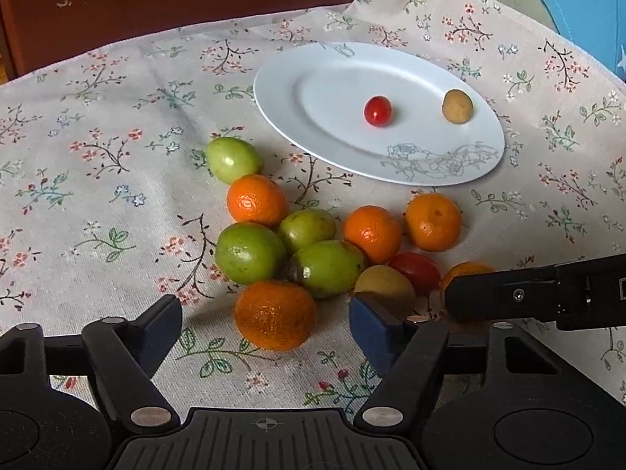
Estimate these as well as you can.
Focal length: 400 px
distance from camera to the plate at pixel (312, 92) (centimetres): 31.0
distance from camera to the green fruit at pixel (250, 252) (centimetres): 17.5
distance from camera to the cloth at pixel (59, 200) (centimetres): 22.2
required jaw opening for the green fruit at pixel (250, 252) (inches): 1.2
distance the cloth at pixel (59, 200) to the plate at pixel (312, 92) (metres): 0.207
